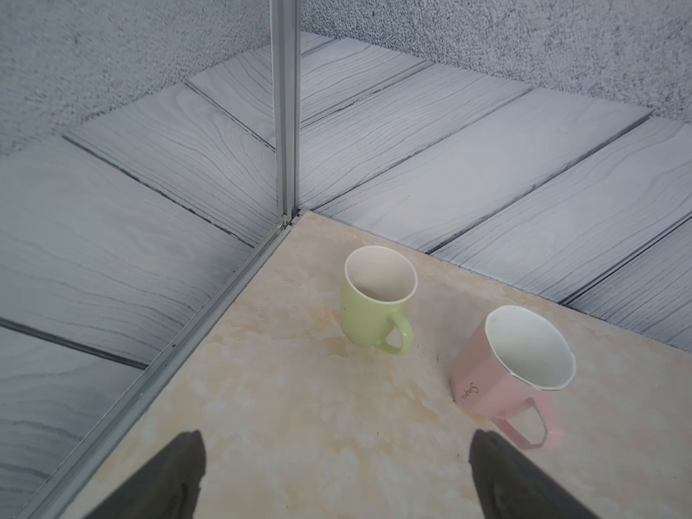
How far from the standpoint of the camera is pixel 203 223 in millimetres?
357

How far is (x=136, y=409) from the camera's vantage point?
279 millimetres

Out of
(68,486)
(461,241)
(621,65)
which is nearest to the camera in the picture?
(68,486)

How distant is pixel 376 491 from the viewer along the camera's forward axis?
10.40 inches

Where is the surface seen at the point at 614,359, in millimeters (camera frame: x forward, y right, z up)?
(417, 368, -129)

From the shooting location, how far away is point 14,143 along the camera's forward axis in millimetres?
179

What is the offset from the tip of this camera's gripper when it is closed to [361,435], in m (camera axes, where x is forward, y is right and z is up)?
(0.202, 0.021, -0.116)

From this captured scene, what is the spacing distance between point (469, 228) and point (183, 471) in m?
0.45

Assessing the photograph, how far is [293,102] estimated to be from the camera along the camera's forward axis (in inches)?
16.48

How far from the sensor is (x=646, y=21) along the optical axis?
30.1cm

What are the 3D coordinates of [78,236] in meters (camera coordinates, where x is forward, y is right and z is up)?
(0.225, -0.219, 0.017)

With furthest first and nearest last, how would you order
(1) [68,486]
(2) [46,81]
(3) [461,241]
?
1. (3) [461,241]
2. (1) [68,486]
3. (2) [46,81]

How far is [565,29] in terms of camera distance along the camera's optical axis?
0.32 meters

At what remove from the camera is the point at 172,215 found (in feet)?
1.02

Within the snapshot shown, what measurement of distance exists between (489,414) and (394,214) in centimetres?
28.0

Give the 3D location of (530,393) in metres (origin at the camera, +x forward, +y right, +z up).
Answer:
(0.246, 0.152, -0.105)

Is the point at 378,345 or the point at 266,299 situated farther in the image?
the point at 266,299

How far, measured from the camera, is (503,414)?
0.927 ft

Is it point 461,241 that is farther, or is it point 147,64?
point 461,241

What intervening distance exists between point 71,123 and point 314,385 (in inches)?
11.96

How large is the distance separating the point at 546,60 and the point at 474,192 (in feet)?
0.48

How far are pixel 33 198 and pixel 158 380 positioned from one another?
19.7 cm

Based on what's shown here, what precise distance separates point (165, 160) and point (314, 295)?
0.756 ft

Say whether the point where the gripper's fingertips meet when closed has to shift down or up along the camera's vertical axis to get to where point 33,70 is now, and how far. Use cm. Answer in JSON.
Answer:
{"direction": "up", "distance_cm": 16.8}

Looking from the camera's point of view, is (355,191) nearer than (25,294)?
No

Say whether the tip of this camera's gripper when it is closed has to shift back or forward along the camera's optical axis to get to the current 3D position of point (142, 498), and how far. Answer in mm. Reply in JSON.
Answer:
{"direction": "back", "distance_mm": 33}

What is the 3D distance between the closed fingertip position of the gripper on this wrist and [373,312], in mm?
210
